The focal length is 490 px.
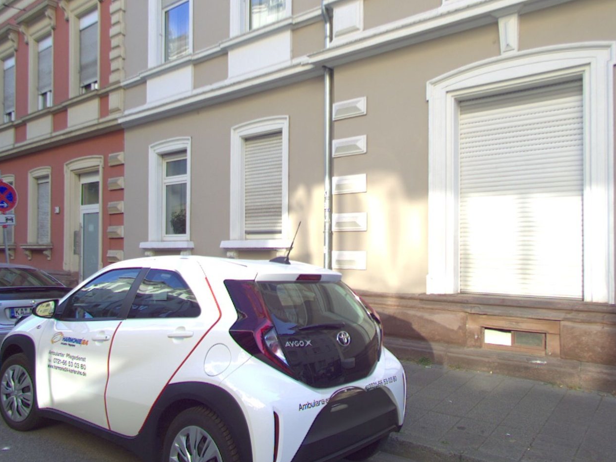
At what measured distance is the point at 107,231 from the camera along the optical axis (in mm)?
10782

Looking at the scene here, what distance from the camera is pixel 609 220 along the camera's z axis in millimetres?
5295

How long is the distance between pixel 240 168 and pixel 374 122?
9.12 ft

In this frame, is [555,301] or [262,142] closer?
[555,301]

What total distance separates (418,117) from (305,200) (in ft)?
7.17

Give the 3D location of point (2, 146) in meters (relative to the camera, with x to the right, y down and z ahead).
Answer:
(-9.28, -2.48, 14.37)

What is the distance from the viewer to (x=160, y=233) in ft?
33.0

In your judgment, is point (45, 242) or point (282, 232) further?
point (45, 242)

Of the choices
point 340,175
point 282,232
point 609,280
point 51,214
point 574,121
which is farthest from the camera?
point 51,214

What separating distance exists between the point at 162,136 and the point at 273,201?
10.3 feet

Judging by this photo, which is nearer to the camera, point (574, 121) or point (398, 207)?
point (574, 121)

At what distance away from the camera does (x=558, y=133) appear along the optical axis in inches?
230

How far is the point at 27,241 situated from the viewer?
43.4 feet

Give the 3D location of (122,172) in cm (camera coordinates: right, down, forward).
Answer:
(-415, -126, 1072)

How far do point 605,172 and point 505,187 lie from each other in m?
1.08

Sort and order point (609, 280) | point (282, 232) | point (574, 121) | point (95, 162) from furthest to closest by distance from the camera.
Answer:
point (95, 162)
point (282, 232)
point (574, 121)
point (609, 280)

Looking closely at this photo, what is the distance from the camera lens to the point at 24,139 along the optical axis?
13603 millimetres

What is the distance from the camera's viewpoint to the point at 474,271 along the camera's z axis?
632 cm

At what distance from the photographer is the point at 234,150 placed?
28.6 feet

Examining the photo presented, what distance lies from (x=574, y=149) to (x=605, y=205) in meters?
0.78

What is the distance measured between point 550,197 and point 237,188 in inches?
195

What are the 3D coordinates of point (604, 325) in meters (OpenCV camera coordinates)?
(3.03, 0.94, 5.22)

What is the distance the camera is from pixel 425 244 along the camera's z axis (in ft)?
21.0
